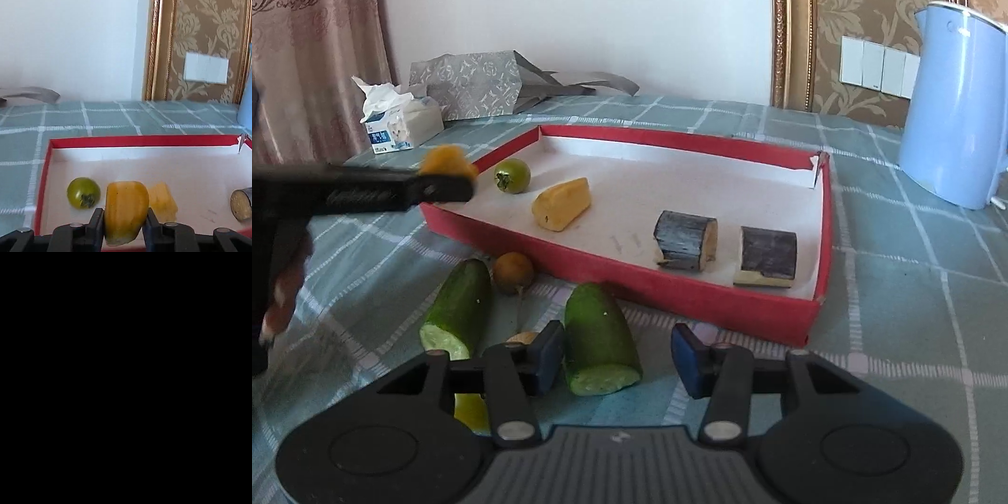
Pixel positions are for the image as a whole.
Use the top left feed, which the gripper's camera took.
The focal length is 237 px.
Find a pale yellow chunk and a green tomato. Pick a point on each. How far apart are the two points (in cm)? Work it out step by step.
Pale yellow chunk: pixel (164, 206), depth ≈ 21.8 cm
Green tomato: pixel (83, 197), depth ≈ 22.6 cm
Difference in the image plane ≈ 7.8 cm
Depth difference = 22.6 - 21.8 = 0.8 cm
Distance = √(difference in the image plane² + depth difference²) = √(7.8² + 0.8²) = 7.8 cm
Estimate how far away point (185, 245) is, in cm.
8.2
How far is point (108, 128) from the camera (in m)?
0.441
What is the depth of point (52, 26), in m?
0.604
